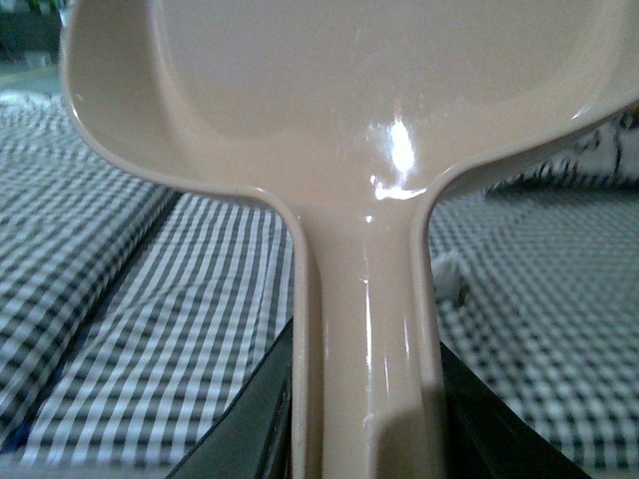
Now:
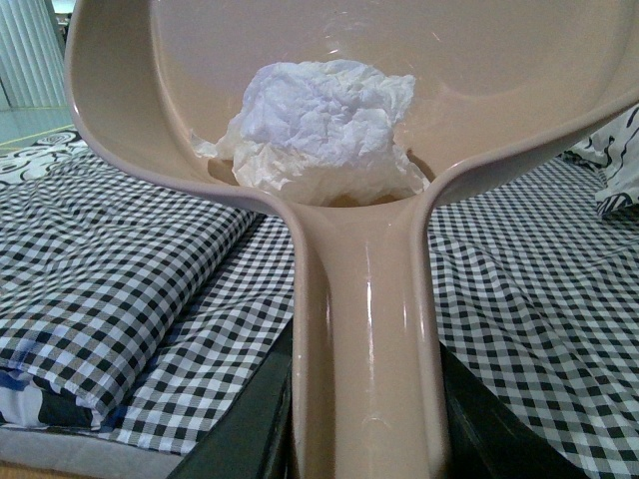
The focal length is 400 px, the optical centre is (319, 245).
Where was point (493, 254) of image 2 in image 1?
hidden
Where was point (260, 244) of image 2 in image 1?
[170, 234]
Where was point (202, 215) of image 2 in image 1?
[104, 206]
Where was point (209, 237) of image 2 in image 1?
[112, 232]
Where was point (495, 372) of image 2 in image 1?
hidden
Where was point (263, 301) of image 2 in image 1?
[176, 295]
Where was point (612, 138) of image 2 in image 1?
hidden
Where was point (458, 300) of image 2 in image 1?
hidden
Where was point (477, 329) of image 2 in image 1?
hidden
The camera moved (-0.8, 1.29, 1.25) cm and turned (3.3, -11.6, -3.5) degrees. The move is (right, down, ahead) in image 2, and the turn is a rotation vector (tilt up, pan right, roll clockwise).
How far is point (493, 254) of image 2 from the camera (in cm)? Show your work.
Same point in image 1: hidden, so can't triangulate
Depth by eye ~ 65.5 cm
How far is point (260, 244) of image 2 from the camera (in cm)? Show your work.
Same point in image 1: (170, 234)
Lens distortion: small
With the camera's turn undone = (170, 234) rotated by (-3.3, 11.6, 3.5) degrees = (257, 251)
Disparity in y = 251 - 244 = 7 px, too small to triangulate
Depth by eye ~ 72.2 cm
